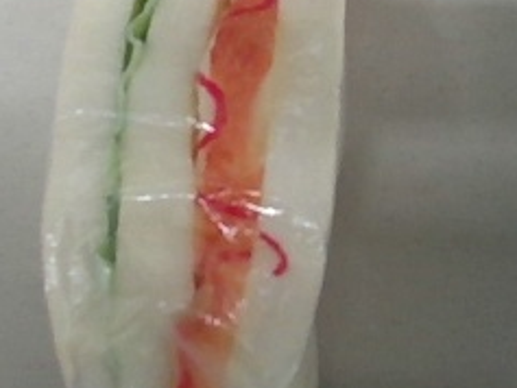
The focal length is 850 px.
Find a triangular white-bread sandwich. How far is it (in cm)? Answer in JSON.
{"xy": [199, 101], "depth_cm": 13.3}
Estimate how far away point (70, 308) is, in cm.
12.1
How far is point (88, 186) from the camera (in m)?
0.128
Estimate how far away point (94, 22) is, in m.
0.144
